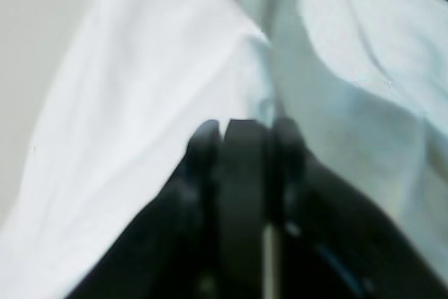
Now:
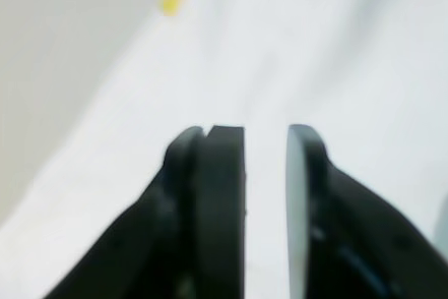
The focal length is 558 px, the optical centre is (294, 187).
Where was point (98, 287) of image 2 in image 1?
on the gripper
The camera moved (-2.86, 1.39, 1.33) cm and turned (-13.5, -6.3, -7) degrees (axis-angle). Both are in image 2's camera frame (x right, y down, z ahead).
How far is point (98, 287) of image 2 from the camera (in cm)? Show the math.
Match in image 1: it moves with the camera, so can't triangulate
Depth by eye: about 7.3 cm
